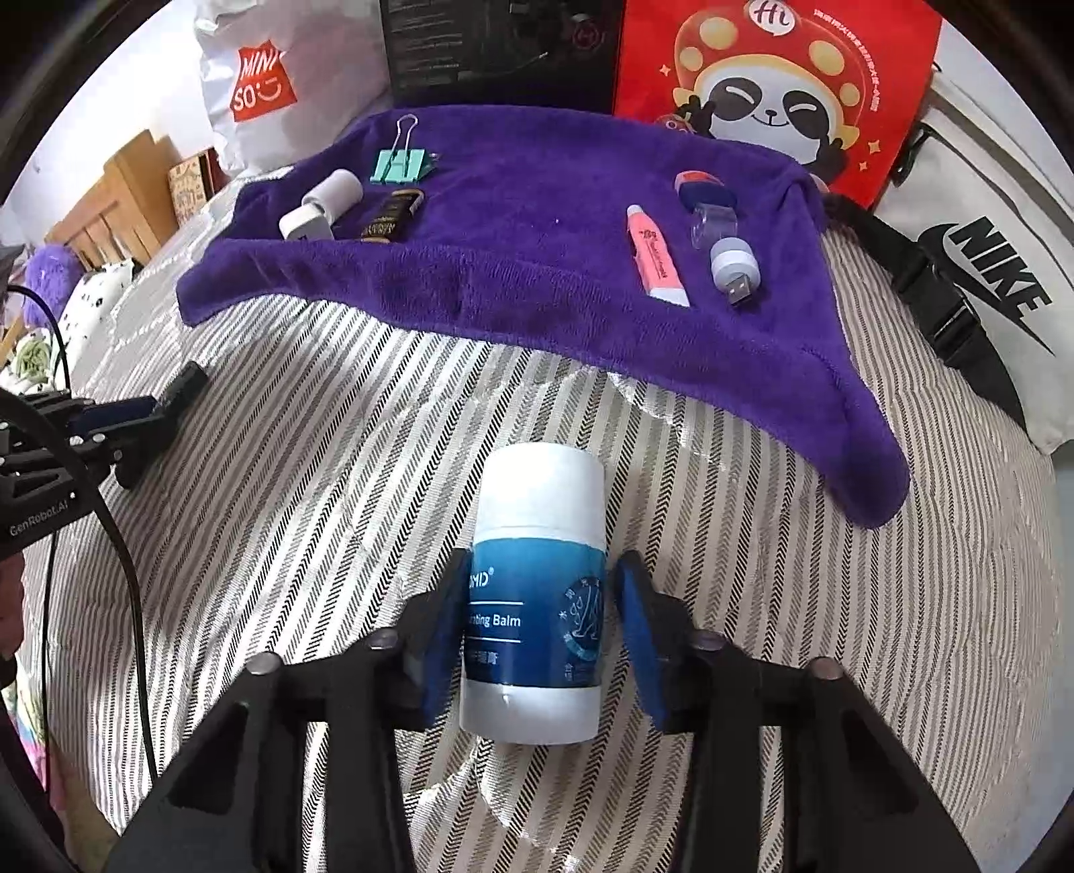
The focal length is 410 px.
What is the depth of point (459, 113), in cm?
23.8
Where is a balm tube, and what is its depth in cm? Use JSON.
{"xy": [662, 283], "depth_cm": 16.0}
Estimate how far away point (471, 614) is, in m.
0.094
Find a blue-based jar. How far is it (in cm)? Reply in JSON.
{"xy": [531, 683], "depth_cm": 8.2}
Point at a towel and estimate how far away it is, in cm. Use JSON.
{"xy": [482, 270], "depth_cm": 13.5}
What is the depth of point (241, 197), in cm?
17.7
